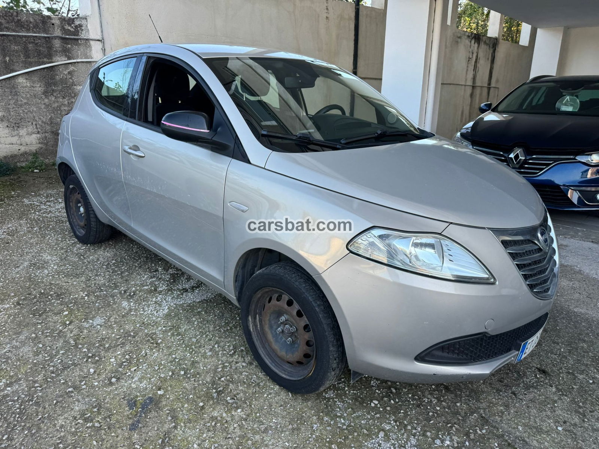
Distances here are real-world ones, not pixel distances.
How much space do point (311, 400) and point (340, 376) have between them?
251 mm

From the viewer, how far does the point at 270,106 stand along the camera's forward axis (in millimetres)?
2443

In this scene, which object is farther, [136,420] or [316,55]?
[316,55]

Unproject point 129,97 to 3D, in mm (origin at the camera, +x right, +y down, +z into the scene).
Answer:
(-1191, -889, 3045)

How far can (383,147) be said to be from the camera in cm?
245

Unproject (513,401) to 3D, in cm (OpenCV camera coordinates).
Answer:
(110, 91, 223)

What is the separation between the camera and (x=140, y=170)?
2832 millimetres

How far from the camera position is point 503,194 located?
6.99 ft

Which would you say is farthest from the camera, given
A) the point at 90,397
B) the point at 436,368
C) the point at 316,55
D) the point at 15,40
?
the point at 316,55

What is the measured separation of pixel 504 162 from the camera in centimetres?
489

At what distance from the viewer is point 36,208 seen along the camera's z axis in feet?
16.6

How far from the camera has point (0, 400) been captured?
2191 mm

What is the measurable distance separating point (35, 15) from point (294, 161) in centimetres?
584

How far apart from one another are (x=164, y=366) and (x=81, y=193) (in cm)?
195

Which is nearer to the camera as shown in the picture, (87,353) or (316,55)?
(87,353)

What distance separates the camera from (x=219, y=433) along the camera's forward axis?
2014 mm

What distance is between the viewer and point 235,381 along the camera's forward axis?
2.34m

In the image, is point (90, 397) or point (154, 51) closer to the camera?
point (90, 397)

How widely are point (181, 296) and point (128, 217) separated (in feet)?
2.28

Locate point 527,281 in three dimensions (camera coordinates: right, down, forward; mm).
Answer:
(997, 248, 1899)

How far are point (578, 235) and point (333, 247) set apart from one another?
3.77 metres

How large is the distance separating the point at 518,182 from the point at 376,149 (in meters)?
0.81

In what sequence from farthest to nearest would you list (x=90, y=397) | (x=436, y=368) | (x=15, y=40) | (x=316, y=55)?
(x=316, y=55) → (x=15, y=40) → (x=90, y=397) → (x=436, y=368)
